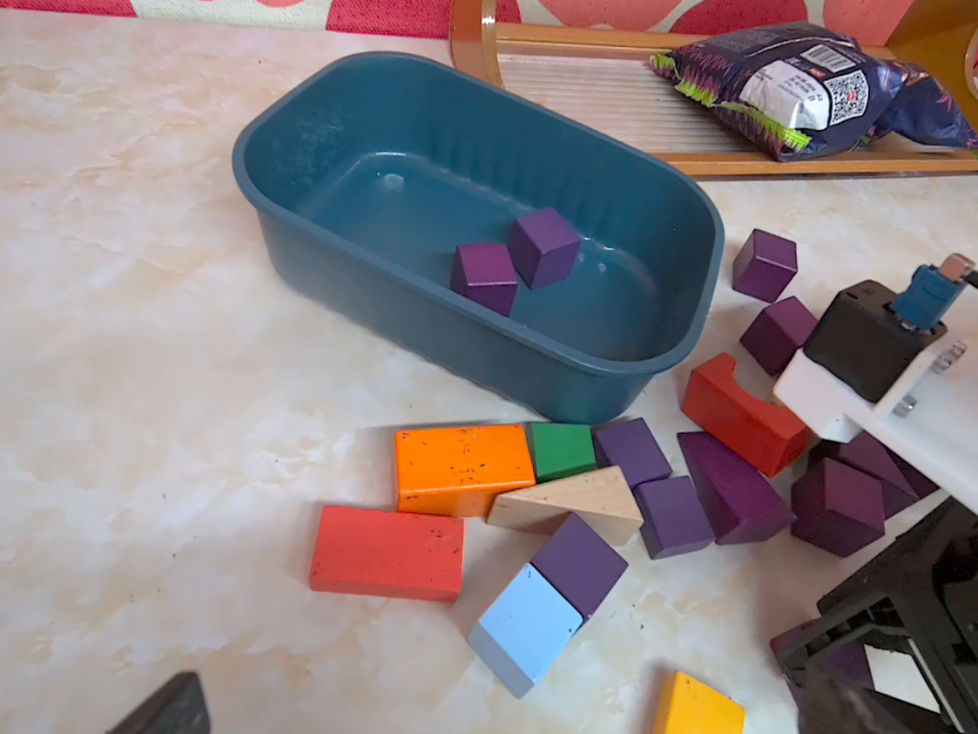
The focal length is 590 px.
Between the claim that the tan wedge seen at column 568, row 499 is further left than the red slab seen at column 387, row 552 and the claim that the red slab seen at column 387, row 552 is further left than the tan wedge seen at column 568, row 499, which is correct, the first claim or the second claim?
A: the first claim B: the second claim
B
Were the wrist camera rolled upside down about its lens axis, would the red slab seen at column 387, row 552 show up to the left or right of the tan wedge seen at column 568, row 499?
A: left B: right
B
